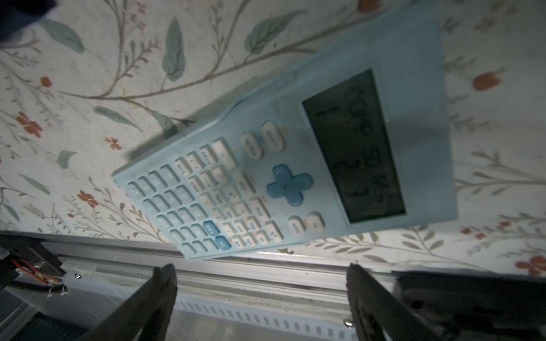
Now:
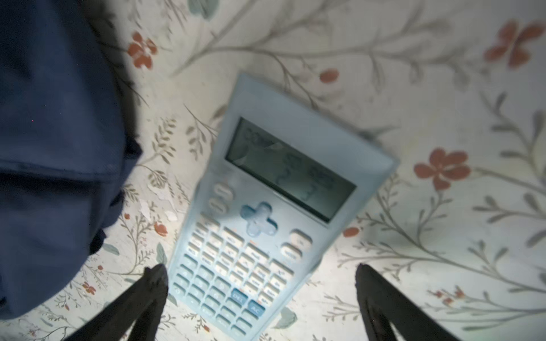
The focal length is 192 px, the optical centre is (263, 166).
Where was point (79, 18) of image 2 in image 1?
out of view
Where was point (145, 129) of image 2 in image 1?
out of view
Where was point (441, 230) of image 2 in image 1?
out of view
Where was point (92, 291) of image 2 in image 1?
[37, 133]
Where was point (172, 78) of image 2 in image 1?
out of view
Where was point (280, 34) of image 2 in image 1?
out of view
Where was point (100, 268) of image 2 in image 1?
[46, 84]
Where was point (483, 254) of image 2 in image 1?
out of view
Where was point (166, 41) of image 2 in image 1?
out of view
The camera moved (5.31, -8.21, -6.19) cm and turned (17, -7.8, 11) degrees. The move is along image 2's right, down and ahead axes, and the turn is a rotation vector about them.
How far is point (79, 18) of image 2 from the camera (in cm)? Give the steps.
Match in image 1: out of view, so can't triangulate
Estimated depth ~ 9.4 cm
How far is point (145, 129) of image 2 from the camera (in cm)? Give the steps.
Match in image 1: out of view, so can't triangulate
Estimated depth ~ 12.5 cm
